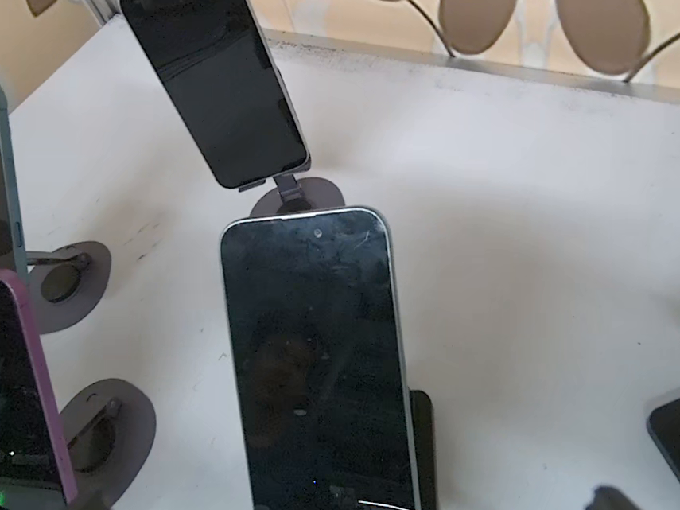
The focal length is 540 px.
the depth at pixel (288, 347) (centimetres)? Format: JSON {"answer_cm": 22.4}
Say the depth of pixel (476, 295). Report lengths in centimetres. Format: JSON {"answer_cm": 36.2}
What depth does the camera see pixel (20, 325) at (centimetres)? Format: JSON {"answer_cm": 26.5}
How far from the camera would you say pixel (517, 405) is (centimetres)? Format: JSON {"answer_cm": 32.0}
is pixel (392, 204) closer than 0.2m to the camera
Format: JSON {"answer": false}
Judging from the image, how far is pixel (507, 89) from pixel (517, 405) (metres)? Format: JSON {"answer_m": 0.259}
